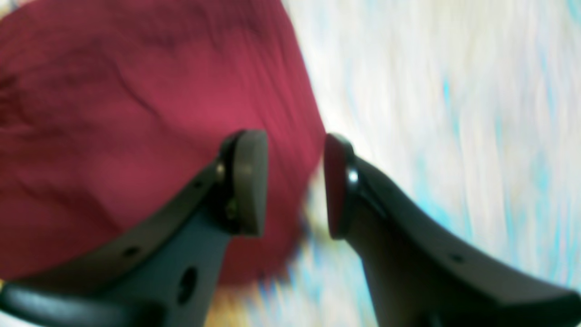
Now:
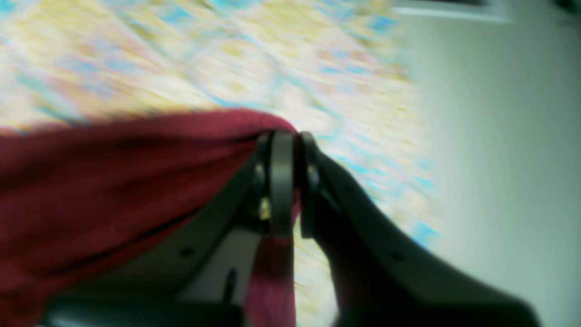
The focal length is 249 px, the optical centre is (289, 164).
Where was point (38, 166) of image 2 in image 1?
out of view
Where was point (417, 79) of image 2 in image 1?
out of view
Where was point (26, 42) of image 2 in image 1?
out of view
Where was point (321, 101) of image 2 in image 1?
out of view
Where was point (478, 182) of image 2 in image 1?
out of view
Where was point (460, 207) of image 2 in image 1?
out of view
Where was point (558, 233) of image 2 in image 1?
out of view
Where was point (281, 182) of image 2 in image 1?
moved
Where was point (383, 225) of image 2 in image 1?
on the gripper
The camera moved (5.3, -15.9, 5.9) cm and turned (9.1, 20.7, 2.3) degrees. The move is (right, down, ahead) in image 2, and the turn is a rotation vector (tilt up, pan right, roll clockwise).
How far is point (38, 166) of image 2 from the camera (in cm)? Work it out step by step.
Same point in image 1: out of view, so can't triangulate
Depth ~ 17.0 cm
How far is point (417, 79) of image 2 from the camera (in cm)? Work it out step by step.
Same point in image 1: out of view, so can't triangulate
Depth ~ 29.7 cm
